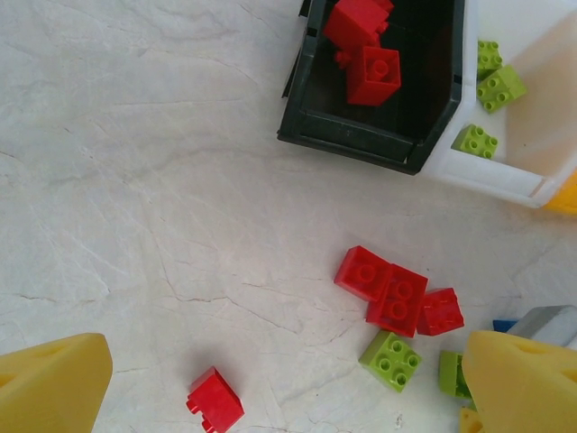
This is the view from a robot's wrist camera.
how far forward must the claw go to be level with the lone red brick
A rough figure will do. The forward offset of the lone red brick from the gripper's fingertips along the gripper's axis is 0.08 metres.
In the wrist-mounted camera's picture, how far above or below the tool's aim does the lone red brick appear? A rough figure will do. On the wrist cam picture, the lone red brick is away from where the fingers aim, vertically, by 0.13 metres down.
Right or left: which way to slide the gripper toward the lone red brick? The lone red brick is positioned to the gripper's left.
